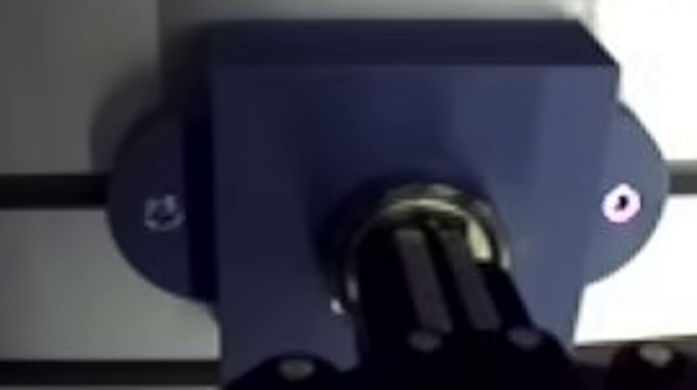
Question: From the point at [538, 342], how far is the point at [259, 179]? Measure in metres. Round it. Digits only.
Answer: 0.06

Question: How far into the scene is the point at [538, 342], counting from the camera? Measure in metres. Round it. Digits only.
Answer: 0.14

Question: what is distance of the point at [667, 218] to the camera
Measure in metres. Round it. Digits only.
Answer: 0.22

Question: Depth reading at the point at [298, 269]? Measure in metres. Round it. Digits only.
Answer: 0.19

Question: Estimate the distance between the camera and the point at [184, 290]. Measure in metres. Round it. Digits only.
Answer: 0.20

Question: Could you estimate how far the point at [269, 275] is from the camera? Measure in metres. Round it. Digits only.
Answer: 0.19

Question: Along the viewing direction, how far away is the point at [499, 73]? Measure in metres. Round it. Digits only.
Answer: 0.18

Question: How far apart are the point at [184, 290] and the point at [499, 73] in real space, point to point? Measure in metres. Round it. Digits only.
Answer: 0.08

